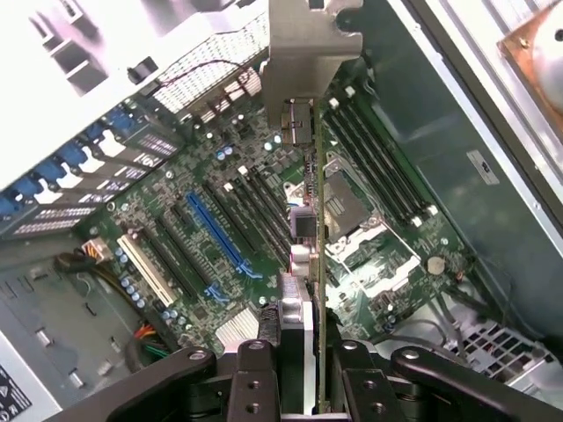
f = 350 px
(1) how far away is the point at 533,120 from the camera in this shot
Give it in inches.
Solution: Estimated at 15.4 in.
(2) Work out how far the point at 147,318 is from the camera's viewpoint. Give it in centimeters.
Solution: I'd estimate 34.5 cm.
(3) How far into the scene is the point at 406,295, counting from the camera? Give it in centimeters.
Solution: That's 36.9 cm.
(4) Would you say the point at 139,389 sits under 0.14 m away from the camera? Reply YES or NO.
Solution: YES
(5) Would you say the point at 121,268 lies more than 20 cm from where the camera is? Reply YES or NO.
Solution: YES
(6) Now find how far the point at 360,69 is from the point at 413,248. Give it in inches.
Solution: 7.5 in
